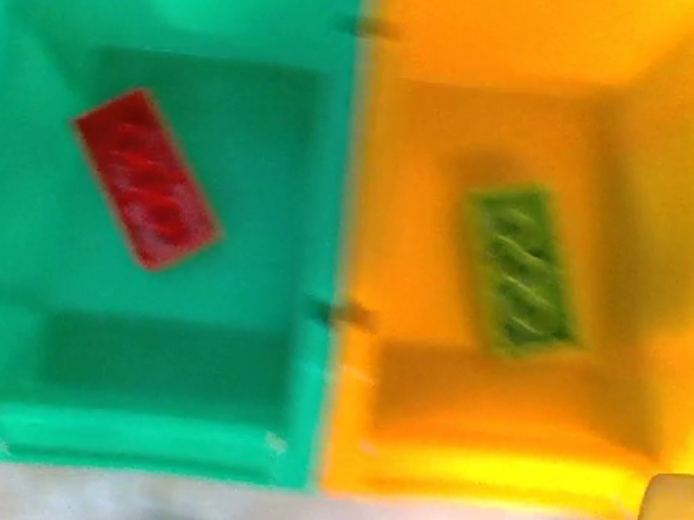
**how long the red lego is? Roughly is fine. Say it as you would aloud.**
Sixty-seven millimetres.

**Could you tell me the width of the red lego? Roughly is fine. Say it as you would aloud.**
Thirty-one millimetres.

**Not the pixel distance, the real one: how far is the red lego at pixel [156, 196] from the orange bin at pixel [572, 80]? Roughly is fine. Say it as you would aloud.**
One hundred seventy-two millimetres.

